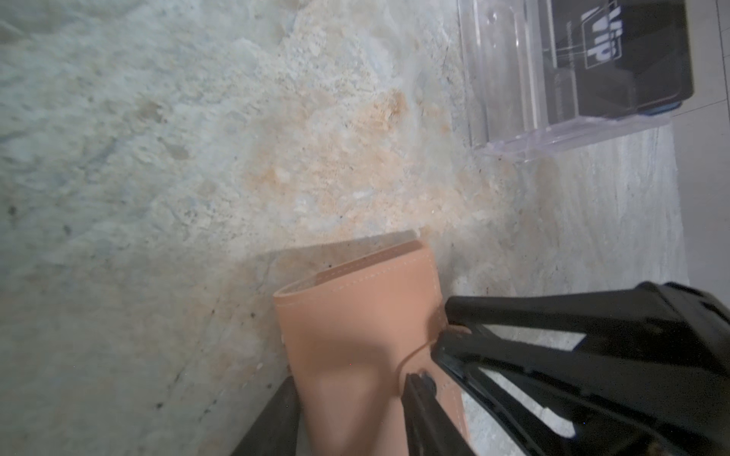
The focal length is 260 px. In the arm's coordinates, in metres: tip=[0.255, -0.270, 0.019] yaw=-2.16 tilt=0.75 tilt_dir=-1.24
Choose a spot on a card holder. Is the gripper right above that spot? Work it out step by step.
Card holder: pixel (356, 315)
Where the gripper would land: (351, 388)
Gap right in the image: about -0.001 m
Gap up in the image: about 0.025 m
Image right, in the arm's axes = (cos(yaw), sin(yaw)) = (cos(-2.16), sin(-2.16)) = (-0.556, -0.831)
Image up, in the arm's axes = (-sin(yaw), cos(yaw)) = (0.831, -0.556)
Move = gap right * image right + gap up * image up = -0.001 * (-0.556, -0.831) + 0.025 * (0.831, -0.556) = (0.021, -0.013) m
New position = tip + move = (0.255, -0.270) + (0.021, -0.013) = (0.276, -0.283) m
Length of the move = sqrt(0.021^2 + (-0.013)^2) = 0.025 m
Lined up (within 0.02 m)? 0.025 >= 0.02, so no
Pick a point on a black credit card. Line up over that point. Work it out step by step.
Black credit card: pixel (616, 59)
Where the gripper would land: (351, 388)
Gap right in the image: about 0.136 m
Gap up in the image: about 0.144 m
Image right, in the arm's axes = (cos(yaw), sin(yaw)) = (cos(-2.16), sin(-2.16)) = (-0.556, -0.831)
Image up, in the arm's axes = (-sin(yaw), cos(yaw)) = (0.831, -0.556)
Move = gap right * image right + gap up * image up = 0.136 * (-0.556, -0.831) + 0.144 * (0.831, -0.556) = (0.044, -0.193) m
New position = tip + move = (0.255, -0.270) + (0.044, -0.193) = (0.299, -0.463) m
Length of the move = sqrt(0.044^2 + (-0.193)^2) = 0.198 m
Lined up already (within 0.02 m)? 0.198 >= 0.02, so no
